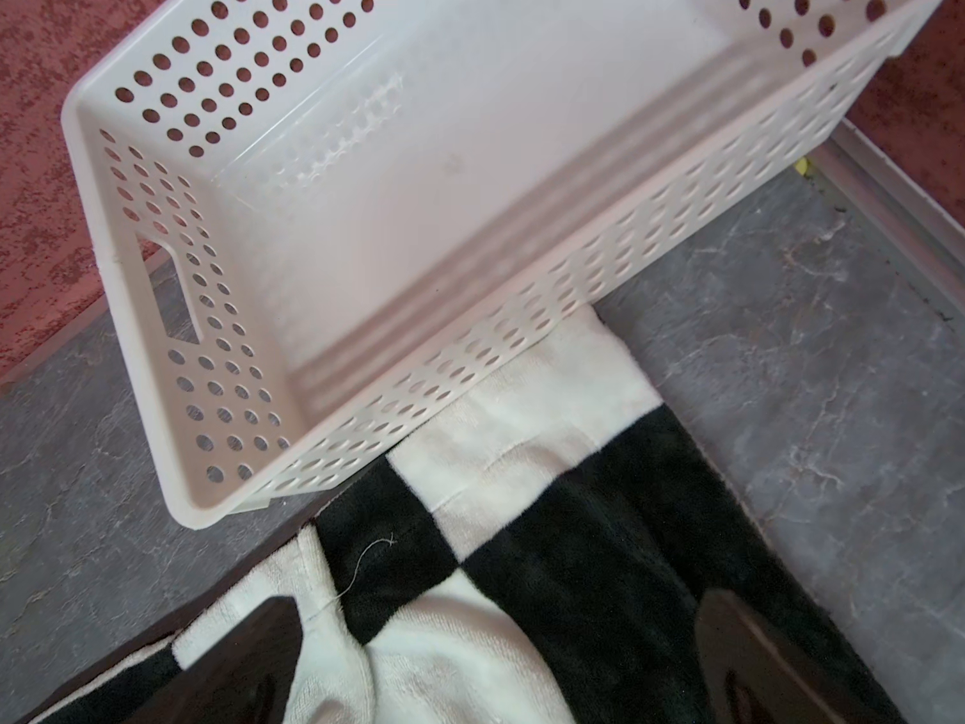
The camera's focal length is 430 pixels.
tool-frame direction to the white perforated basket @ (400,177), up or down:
up
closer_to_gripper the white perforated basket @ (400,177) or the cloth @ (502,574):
cloth
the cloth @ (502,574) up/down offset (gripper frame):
8.7 cm down
